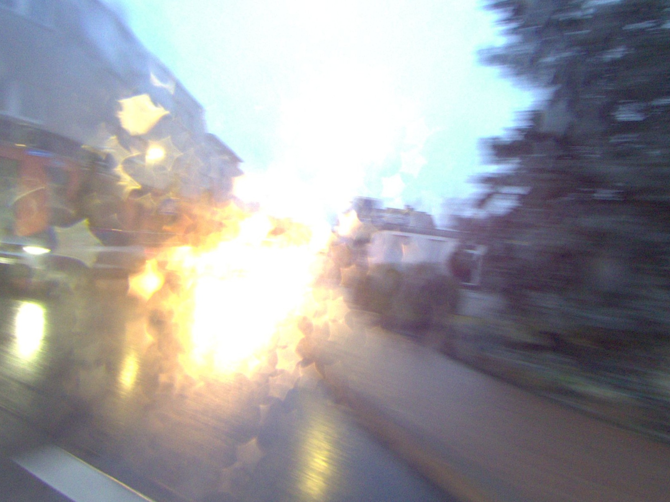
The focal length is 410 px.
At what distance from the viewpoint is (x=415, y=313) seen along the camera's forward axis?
871cm

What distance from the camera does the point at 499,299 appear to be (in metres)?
8.54

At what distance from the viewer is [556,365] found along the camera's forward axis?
566 cm

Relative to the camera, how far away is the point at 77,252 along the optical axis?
9.92 m

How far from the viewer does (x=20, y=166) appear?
16184 mm

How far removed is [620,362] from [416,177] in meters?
7.97

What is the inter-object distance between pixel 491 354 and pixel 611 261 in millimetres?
2467

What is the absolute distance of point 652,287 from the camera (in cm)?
546

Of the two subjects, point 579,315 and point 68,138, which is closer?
point 579,315

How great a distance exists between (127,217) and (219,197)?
54.3 feet

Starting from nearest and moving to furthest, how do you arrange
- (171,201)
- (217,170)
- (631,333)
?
(631,333), (171,201), (217,170)

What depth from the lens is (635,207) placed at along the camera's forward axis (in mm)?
5648

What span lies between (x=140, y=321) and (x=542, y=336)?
1850 centimetres

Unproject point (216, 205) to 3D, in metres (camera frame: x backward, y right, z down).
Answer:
(-39.49, -11.10, -4.12)

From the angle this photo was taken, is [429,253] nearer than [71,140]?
No

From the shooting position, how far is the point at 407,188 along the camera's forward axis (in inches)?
502

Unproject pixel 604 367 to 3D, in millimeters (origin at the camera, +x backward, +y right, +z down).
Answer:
(-6020, 4077, 1689)

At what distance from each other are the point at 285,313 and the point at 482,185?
553cm

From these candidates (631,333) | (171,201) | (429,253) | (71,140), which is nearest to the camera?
(631,333)

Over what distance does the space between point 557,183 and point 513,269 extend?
1.47m

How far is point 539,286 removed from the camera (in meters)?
7.29

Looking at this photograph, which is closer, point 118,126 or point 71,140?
point 71,140

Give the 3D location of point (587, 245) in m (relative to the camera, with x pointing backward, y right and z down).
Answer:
(-5.55, 3.49, -0.07)
